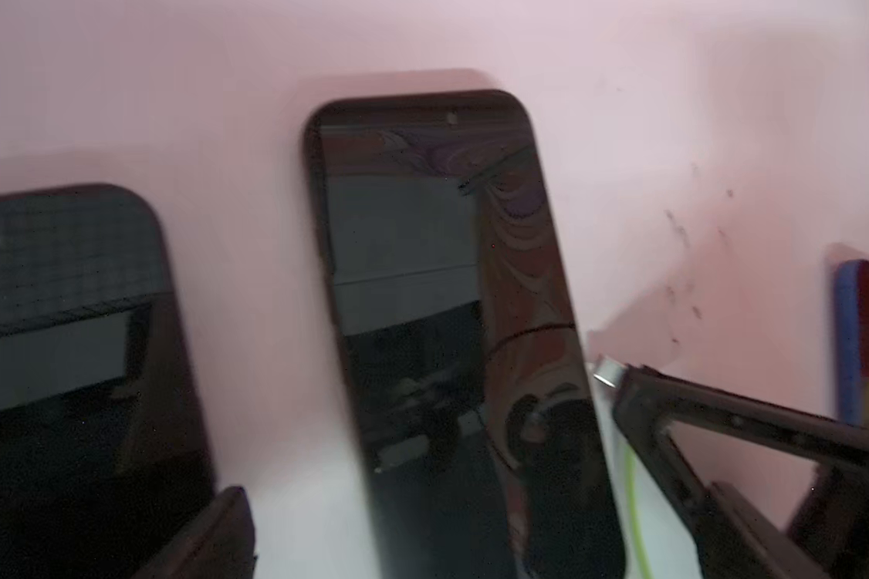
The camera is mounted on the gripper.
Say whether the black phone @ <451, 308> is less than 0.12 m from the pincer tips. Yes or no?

Yes

